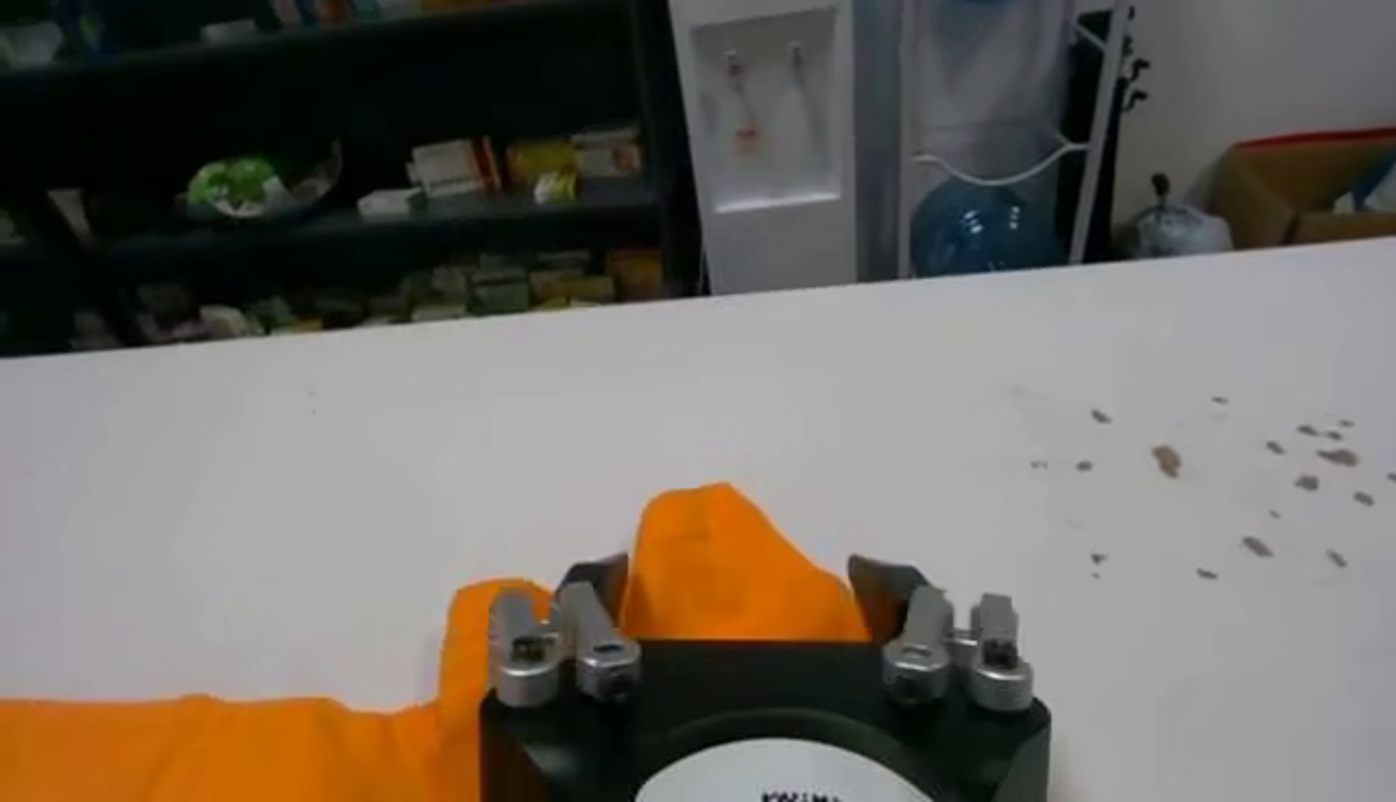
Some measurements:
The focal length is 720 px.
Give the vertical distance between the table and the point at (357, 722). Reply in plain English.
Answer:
The point at (357, 722) is 0.0 centimeters above the table.
